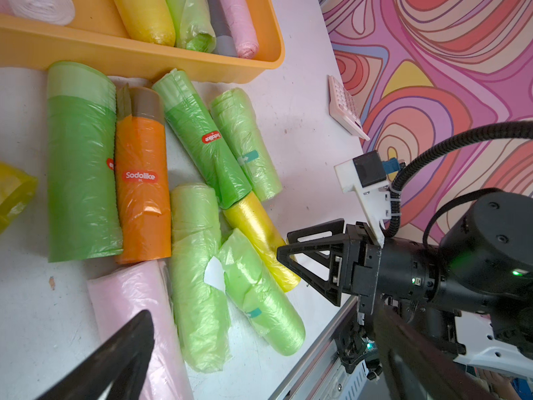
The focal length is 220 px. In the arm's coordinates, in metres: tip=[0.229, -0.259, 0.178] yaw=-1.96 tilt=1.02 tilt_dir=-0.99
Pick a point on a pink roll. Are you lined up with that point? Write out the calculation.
Pink roll: pixel (130, 290)
Spot straight below the gripper: (160, 300)
Error right in the picture ≈ -0.023 m
Error up in the picture ≈ 0.008 m
Picture right, in the arm's axes = (cos(yaw), sin(yaw)) = (cos(-1.96), sin(-1.96)) = (-0.379, -0.925)
Picture up, in the arm's axes = (-sin(yaw), cos(yaw)) = (0.925, -0.379)
Move = error right × picture right + error up × picture up = -0.023 × (-0.379, -0.925) + 0.008 × (0.925, -0.379) = (0.016, 0.018) m
New position = tip + move = (0.229, -0.259) + (0.016, 0.018) = (0.245, -0.241) m
Length of the move = √(0.016² + 0.018²) = 0.024 m
Lined up (within 0.02 m)? 0.024 ≥ 0.02, so no
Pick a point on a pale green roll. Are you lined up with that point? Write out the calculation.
Pale green roll: pixel (255, 292)
Spot straight below the gripper: (160, 300)
Error right in the picture ≈ 0.098 m
Error up in the picture ≈ 0.000 m
Picture right, in the arm's axes = (cos(yaw), sin(yaw)) = (cos(-1.96), sin(-1.96)) = (-0.379, -0.925)
Picture up, in the arm's axes = (-sin(yaw), cos(yaw)) = (0.925, -0.379)
Move = error right × picture right + error up × picture up = 0.098 × (-0.379, -0.925) + 0.000 × (0.925, -0.379) = (-0.037, -0.091) m
New position = tip + move = (0.229, -0.259) + (-0.037, -0.091) = (0.192, -0.350) m
Length of the move = √((-0.037)² + (-0.091)²) = 0.098 m
Lined up (within 0.02 m)? 0.098 ≥ 0.02, so no
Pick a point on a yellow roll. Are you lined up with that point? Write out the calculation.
Yellow roll: pixel (246, 215)
Spot straight below the gripper: (160, 300)
Error right in the picture ≈ 0.089 m
Error up in the picture ≈ 0.079 m
Picture right, in the arm's axes = (cos(yaw), sin(yaw)) = (cos(-1.96), sin(-1.96)) = (-0.379, -0.925)
Picture up, in the arm's axes = (-sin(yaw), cos(yaw)) = (0.925, -0.379)
Move = error right × picture right + error up × picture up = 0.089 × (-0.379, -0.925) + 0.079 × (0.925, -0.379) = (0.039, -0.112) m
New position = tip + move = (0.229, -0.259) + (0.039, -0.112) = (0.268, -0.371) m
Length of the move = √(0.039² + (-0.112)²) = 0.119 m
Lined up (within 0.02 m)? 0.119 ≥ 0.02, so no
